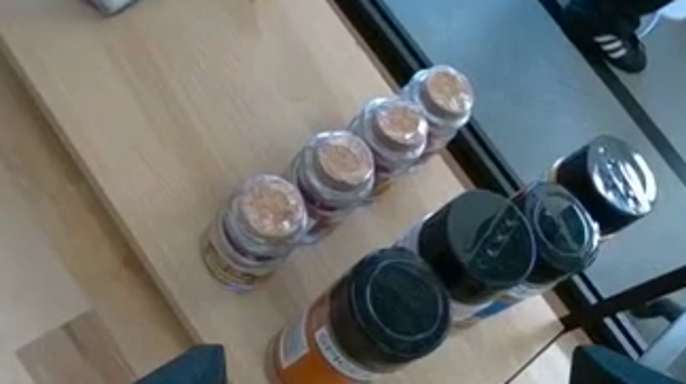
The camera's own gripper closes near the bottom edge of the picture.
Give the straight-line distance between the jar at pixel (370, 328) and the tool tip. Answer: 0.139 metres
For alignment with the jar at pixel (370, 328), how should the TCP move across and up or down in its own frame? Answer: right by 0.001 metres and down by 0.056 metres
